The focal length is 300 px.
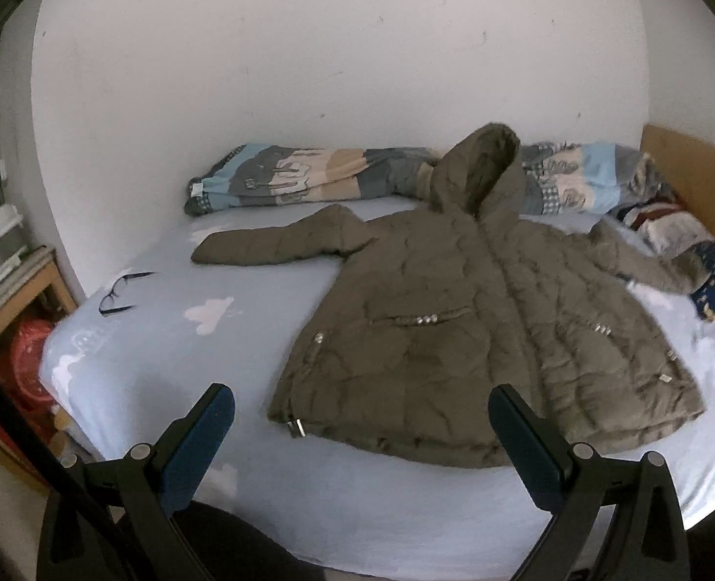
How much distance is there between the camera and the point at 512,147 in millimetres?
663

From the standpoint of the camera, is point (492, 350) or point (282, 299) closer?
point (492, 350)

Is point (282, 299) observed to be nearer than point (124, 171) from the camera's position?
Yes

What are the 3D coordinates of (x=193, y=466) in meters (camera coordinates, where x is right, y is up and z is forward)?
(-0.050, -0.052, 0.070)

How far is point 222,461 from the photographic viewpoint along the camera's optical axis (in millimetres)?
258

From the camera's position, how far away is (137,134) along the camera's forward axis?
65.0 cm

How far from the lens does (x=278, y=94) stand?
1164 millimetres

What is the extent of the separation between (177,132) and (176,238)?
1.344 ft

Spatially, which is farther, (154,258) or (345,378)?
(154,258)

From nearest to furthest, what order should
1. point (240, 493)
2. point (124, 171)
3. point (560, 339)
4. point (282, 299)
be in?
point (240, 493) → point (560, 339) → point (282, 299) → point (124, 171)

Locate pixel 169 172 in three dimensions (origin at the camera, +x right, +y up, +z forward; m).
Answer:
(-0.645, 0.407, 0.831)

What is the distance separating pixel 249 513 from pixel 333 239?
459 mm

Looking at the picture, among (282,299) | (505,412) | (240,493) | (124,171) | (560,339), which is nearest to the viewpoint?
(505,412)

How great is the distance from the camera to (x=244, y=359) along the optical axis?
383mm

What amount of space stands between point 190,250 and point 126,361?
39.7 centimetres

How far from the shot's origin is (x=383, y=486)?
0.766 ft

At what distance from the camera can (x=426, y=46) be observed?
0.921 meters

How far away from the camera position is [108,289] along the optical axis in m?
0.558

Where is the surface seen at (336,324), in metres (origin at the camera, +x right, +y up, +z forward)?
(-0.026, -0.041, 0.370)

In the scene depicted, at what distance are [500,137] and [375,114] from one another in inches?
26.07

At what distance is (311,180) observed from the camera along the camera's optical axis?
34.63 inches

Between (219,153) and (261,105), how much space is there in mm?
356

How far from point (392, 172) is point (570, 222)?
0.550 m
